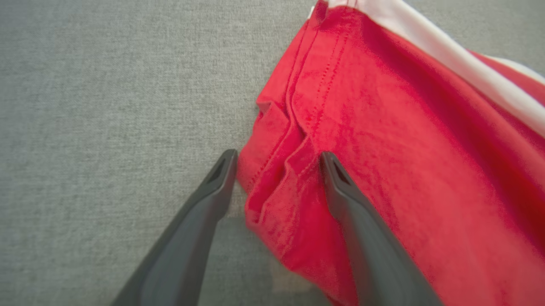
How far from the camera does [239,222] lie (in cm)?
9.2

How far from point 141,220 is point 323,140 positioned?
91mm

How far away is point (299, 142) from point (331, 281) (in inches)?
2.40

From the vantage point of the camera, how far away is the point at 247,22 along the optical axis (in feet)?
0.436

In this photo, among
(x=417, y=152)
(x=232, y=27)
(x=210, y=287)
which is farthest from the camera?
(x=232, y=27)

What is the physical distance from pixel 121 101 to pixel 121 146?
0.026 meters

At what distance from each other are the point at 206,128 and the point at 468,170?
13.9 cm

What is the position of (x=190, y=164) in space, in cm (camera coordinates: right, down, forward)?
(-3.9, 0.9, 9.8)

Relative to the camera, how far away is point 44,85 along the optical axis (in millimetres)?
105

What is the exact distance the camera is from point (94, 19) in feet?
0.404

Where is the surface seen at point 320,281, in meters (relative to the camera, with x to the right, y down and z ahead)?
(0.020, 0.057, 0.085)

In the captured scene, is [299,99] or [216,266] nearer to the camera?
[216,266]

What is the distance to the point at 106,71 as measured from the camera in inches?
4.35

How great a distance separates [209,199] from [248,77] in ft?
0.240

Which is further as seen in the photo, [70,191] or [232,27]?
[232,27]

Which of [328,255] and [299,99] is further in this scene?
[299,99]

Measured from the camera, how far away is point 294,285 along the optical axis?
8.6 cm

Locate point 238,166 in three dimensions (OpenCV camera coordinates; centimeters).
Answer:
(-1.6, 1.0, 9.9)

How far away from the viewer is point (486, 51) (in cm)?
15.0

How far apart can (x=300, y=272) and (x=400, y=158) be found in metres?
0.072

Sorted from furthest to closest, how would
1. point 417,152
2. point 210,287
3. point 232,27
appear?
point 232,27, point 417,152, point 210,287

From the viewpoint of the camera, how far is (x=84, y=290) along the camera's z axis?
7.8cm

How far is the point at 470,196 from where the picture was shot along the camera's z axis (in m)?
0.100
